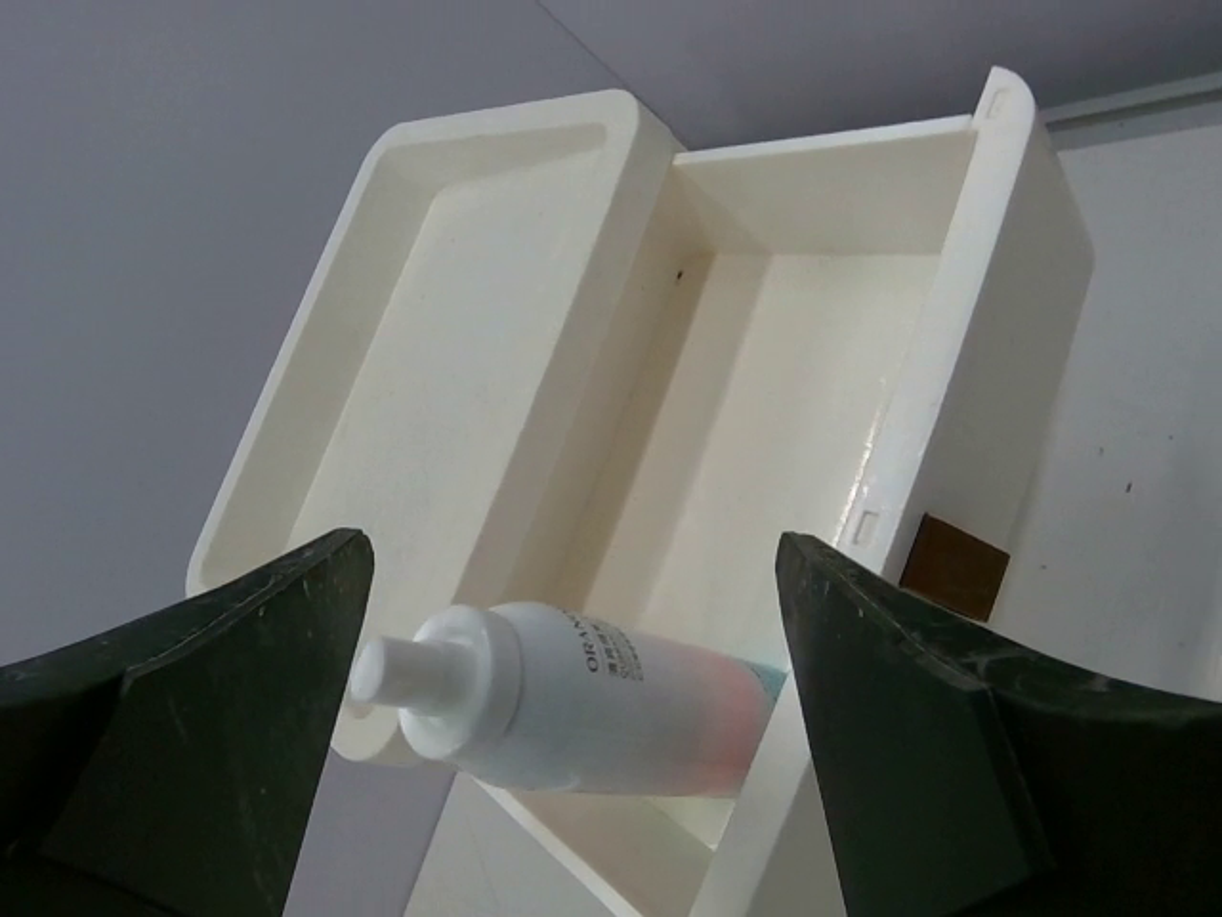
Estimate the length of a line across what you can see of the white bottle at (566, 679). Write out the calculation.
Actual size ≈ 4.0 cm
Edges: (536, 788), (583, 619)
Size in the image = √((583 − 536)² + (788 − 619)²) = 175 px
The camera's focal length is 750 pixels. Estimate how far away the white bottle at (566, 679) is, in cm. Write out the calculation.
Distance = focal length × actual size ÷ size in the image = 750 × 4.0 ÷ 175 = 17.1 cm
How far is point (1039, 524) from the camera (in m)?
0.36
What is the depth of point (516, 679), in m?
0.16
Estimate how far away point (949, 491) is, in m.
0.20
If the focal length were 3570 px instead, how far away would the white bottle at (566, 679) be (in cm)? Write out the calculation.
Distance = focal length × actual size ÷ size in the image = 3570 × 4.0 ÷ 175 = 81.6 cm
